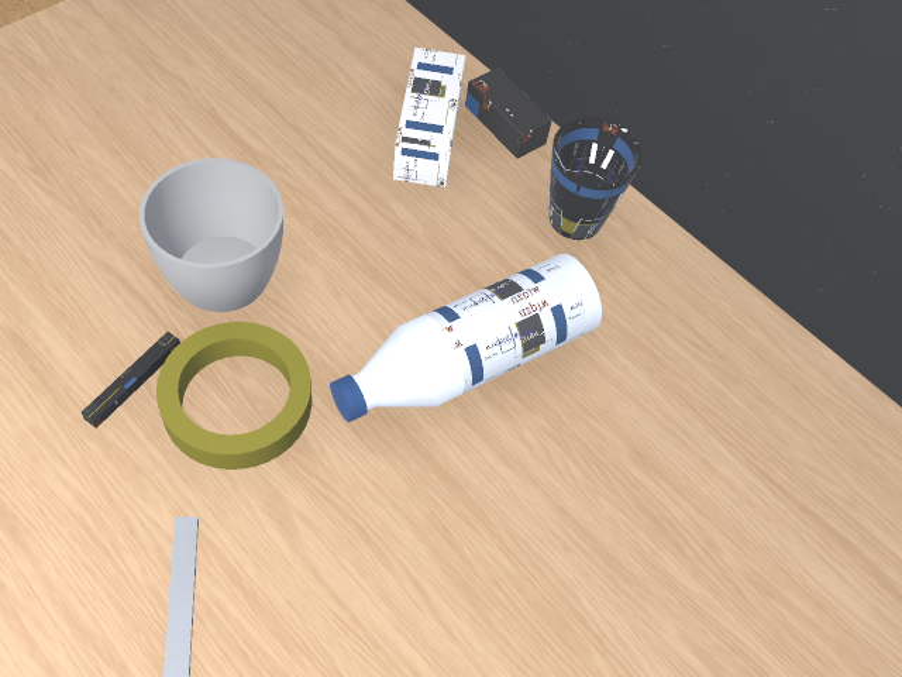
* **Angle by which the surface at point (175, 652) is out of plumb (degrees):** 90
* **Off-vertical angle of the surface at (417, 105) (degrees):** 90
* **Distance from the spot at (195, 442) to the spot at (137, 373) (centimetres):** 7.7
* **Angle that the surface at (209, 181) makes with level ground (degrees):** 85
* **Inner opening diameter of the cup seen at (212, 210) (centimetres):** 9.2
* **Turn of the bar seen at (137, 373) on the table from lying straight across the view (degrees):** 55
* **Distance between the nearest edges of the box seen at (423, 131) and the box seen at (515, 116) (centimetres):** 0.5
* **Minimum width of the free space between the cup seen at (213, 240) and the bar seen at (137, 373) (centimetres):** 2.8
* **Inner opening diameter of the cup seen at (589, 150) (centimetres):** 6.2
